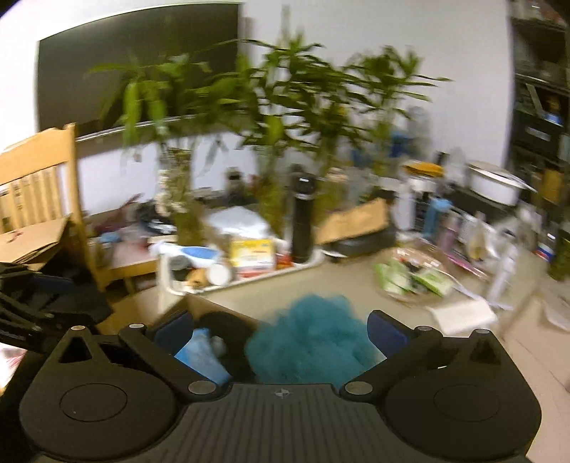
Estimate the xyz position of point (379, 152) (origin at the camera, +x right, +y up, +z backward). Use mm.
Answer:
(369, 363, -926)

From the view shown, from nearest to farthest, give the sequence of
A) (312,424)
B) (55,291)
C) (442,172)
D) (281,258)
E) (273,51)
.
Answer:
(312,424), (55,291), (273,51), (281,258), (442,172)

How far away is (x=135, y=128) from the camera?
474mm

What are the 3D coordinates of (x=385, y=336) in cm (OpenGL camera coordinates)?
(4.5, -3.8, -10.6)

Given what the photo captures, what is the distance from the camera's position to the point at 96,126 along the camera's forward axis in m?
0.850

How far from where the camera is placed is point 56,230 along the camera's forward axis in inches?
19.72

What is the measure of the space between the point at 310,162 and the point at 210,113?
0.771 metres

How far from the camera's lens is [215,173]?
1.219 m

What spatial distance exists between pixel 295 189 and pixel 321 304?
0.447 m

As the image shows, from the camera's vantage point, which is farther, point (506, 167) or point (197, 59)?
point (506, 167)

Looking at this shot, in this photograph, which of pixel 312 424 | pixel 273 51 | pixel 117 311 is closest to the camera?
pixel 312 424

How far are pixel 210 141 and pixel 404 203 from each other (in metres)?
0.885

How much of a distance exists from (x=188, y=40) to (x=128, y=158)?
23.36 inches

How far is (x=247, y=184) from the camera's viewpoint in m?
1.135

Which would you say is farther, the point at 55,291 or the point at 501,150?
the point at 501,150

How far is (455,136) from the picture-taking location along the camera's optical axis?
4.106 ft

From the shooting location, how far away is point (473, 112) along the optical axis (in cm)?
107.3

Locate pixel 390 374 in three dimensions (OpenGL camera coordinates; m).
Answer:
(0.029, -0.034, -0.062)

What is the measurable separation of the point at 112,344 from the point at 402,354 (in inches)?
3.67

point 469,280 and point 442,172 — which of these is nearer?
point 469,280

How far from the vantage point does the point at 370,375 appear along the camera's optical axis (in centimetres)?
6.2

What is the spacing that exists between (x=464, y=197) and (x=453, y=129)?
0.785 m

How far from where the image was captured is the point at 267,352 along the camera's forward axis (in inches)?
8.99
